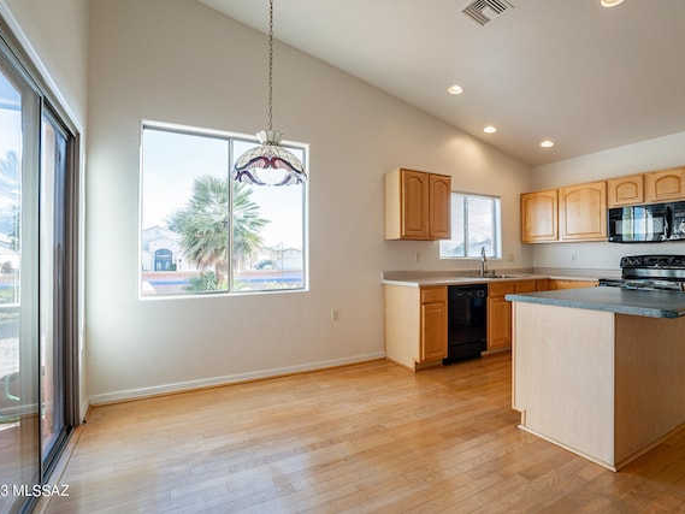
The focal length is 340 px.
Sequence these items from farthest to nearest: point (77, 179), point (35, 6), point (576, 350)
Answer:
point (77, 179)
point (576, 350)
point (35, 6)

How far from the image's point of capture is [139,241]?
3.05 m

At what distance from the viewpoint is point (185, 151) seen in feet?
11.0

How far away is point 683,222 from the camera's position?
370 centimetres

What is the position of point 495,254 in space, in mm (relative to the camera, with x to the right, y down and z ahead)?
(2352, -36, 5243)

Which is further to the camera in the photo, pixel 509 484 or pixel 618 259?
pixel 618 259

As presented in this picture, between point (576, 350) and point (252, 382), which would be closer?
point (576, 350)

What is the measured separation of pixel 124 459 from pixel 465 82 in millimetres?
4451

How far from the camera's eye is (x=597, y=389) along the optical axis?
202 centimetres

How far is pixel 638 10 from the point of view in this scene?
2.54 meters

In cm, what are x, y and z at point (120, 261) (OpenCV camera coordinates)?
(-189, 4, 298)

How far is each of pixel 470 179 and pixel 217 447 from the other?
14.6 ft

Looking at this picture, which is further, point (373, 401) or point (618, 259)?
point (618, 259)

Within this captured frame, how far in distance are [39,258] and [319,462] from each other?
193cm

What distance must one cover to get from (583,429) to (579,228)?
3460mm

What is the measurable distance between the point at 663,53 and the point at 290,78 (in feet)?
11.2

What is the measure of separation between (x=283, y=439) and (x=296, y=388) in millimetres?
945

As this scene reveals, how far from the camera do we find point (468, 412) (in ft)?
8.94

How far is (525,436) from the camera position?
2.34 meters

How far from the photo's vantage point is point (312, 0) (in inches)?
120

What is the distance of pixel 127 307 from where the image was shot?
9.87 feet

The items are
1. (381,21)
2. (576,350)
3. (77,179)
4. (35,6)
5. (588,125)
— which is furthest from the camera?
(588,125)

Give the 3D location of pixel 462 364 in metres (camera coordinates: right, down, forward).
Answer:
(1.41, 1.26, 4.00)
